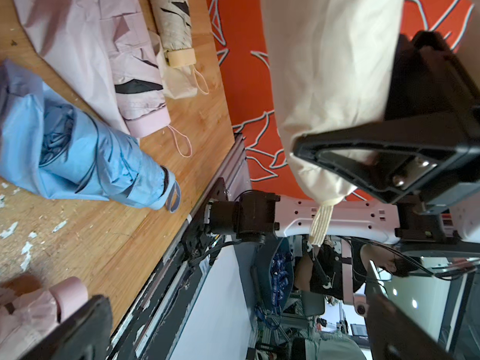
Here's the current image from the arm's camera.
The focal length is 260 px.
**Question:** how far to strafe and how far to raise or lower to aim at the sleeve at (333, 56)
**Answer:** right by 0.042 m, then up by 0.074 m

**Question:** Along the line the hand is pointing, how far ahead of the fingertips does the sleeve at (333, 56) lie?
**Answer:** 0.060 m

